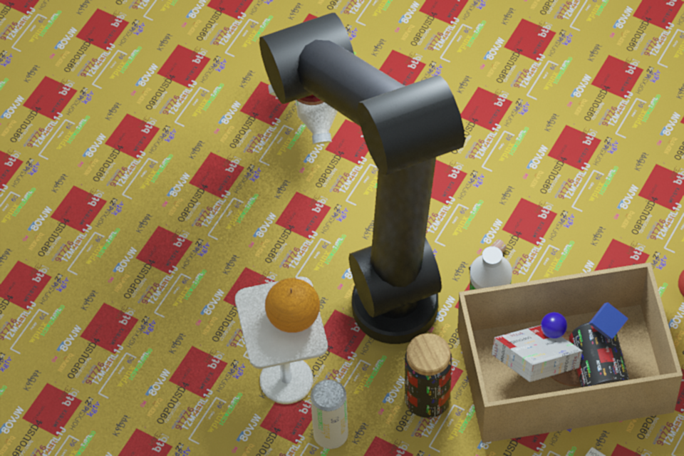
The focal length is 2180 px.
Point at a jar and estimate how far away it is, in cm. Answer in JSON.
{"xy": [427, 375], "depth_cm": 323.5}
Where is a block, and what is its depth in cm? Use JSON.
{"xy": [608, 320], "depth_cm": 329.0}
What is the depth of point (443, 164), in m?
3.598
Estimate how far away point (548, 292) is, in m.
3.362
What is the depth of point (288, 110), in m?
3.663
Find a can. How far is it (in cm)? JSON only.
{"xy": [598, 357], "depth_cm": 330.8}
